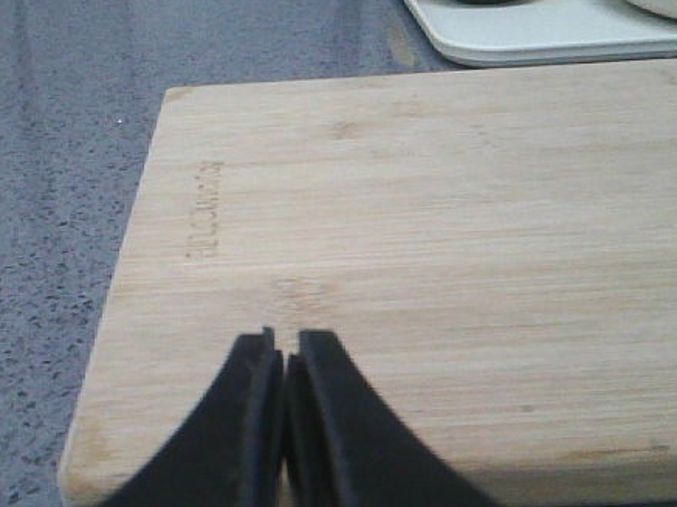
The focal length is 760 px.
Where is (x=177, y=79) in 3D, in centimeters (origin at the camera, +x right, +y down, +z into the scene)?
(-8.7, -9.4, 40.6)

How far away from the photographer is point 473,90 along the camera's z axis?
1.125 feet

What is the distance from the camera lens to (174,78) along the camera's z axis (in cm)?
40.8

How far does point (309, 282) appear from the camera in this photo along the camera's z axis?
0.216 metres

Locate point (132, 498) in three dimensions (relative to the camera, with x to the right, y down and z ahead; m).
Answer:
(-0.019, 0.023, 0.072)

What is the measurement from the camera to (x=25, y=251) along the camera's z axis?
0.261 metres

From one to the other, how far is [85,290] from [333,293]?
0.279 ft

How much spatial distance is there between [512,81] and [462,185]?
0.108 m

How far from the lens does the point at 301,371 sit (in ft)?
0.360

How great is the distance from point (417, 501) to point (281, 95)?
0.941ft

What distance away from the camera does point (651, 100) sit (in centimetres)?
33.0

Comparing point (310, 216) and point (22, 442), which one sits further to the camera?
point (310, 216)

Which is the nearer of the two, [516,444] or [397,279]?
[516,444]

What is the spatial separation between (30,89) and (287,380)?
1.113 ft

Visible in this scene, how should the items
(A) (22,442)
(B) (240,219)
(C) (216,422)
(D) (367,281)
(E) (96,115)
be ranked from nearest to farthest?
1. (C) (216,422)
2. (A) (22,442)
3. (D) (367,281)
4. (B) (240,219)
5. (E) (96,115)

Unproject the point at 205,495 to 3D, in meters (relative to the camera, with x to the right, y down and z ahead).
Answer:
(-0.013, 0.023, 0.073)

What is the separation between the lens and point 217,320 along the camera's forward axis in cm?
20.2

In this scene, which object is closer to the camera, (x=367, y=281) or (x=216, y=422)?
(x=216, y=422)

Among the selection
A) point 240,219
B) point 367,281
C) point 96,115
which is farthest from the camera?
point 96,115

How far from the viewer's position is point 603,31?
454 mm

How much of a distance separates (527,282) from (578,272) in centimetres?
1.6

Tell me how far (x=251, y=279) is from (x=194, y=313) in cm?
2.1

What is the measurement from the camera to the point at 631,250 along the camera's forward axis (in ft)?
0.760
